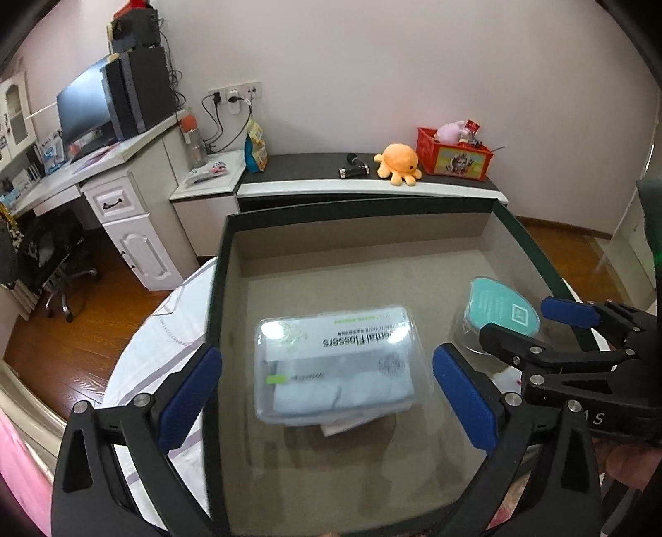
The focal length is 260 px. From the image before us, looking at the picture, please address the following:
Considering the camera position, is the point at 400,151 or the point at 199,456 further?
the point at 400,151

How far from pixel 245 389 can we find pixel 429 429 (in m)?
0.131

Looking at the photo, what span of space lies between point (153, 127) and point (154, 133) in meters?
0.065

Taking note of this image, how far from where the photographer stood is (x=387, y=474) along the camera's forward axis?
0.395 feet

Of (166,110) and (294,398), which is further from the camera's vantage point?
(166,110)

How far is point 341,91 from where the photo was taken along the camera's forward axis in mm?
920

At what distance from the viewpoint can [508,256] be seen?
219mm

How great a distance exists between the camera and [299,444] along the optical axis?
5.39 inches

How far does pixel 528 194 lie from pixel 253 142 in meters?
1.693

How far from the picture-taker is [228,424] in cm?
12.1

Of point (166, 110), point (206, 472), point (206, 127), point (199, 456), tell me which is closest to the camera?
point (206, 472)

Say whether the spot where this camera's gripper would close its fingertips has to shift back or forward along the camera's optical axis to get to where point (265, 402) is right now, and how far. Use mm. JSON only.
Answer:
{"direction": "back", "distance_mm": 19}

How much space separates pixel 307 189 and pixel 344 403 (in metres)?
0.879

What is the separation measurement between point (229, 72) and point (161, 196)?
628 mm

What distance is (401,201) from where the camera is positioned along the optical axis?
8.62 inches

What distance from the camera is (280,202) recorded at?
0.948 meters

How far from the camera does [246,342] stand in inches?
7.27

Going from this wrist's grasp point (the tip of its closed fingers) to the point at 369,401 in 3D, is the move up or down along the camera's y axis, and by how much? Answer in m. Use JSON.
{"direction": "down", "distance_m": 0.030}

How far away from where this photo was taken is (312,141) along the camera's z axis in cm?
110.6

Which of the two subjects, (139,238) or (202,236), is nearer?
(139,238)

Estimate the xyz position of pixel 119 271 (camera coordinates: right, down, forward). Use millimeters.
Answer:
(-1260, -3, 1187)

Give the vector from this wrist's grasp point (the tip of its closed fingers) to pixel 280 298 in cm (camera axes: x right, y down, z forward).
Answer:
(-3.8, -1.3, 8.3)

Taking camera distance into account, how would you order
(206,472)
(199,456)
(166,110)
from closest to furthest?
(206,472)
(199,456)
(166,110)

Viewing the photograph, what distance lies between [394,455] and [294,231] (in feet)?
0.638

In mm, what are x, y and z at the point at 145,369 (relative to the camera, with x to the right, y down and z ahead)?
(-152, 83, 165)

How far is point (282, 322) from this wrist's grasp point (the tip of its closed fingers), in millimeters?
26

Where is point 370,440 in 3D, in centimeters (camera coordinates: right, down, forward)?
(2.9, 11.0, 13.7)
